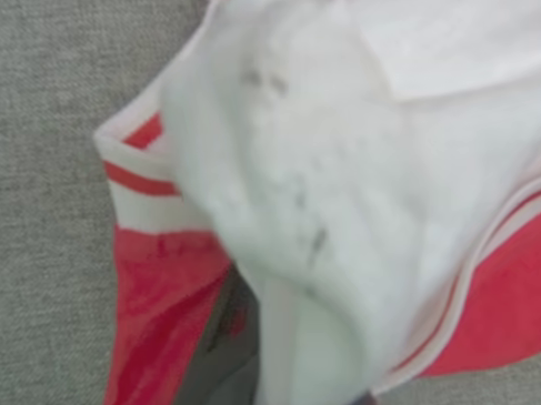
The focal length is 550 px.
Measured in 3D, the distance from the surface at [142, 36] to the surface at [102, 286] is sixty millimetres.
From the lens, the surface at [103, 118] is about one hundred twenty-six millimetres away.
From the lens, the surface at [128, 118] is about one hundred twenty-six millimetres away.
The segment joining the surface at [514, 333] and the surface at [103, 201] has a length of one hundred ten millimetres.
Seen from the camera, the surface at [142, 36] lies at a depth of one hundred twenty-nine millimetres.
